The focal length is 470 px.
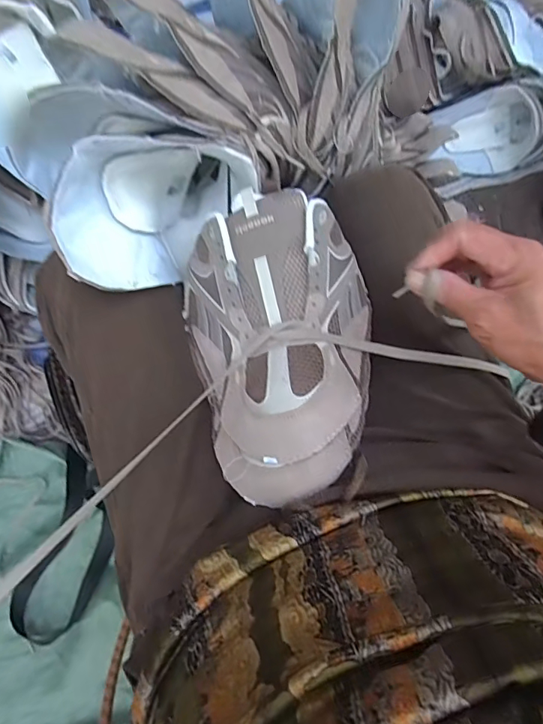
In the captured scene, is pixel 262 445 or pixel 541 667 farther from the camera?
pixel 262 445

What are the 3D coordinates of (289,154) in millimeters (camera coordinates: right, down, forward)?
(17, -203, 454)

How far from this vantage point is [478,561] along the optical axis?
0.252m

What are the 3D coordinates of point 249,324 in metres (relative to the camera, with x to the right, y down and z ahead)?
(-0.018, -0.030, 0.372)

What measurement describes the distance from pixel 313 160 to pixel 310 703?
17.37 inches

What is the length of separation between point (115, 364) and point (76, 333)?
0.050 metres

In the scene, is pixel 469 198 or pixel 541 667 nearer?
pixel 541 667

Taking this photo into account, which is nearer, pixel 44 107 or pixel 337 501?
pixel 337 501

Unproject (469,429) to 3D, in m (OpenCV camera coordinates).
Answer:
(0.169, 0.057, 0.398)

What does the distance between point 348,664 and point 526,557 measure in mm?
115

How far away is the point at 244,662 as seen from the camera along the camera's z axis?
24.4cm

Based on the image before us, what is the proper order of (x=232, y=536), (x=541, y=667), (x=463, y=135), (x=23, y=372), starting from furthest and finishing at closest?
(x=463, y=135) > (x=23, y=372) > (x=232, y=536) > (x=541, y=667)

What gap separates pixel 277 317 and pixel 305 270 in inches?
1.72

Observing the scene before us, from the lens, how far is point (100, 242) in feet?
1.245

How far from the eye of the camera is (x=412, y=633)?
209 millimetres

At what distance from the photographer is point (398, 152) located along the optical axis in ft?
2.915

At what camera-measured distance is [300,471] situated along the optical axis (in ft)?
1.094

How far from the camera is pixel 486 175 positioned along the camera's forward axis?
1.005 meters

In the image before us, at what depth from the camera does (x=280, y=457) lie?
0.332 m

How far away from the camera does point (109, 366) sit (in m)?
0.389

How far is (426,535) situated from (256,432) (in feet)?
0.424

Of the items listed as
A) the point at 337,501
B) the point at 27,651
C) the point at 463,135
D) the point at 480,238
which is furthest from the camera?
the point at 463,135

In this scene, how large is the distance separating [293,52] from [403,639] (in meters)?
0.480
